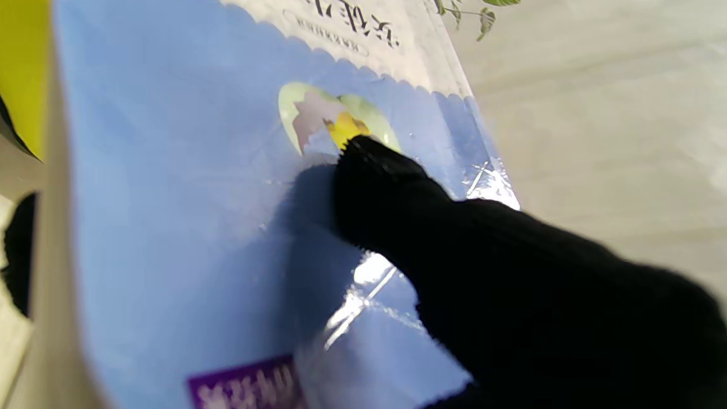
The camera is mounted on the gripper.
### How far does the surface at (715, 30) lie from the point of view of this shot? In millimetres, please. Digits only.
656

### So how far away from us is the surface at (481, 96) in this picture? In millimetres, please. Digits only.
733

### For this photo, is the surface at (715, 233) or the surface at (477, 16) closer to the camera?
surface at (715, 233)

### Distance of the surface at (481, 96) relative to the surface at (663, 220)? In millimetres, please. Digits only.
373

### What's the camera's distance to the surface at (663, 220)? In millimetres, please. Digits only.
515

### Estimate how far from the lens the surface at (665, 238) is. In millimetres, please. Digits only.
503

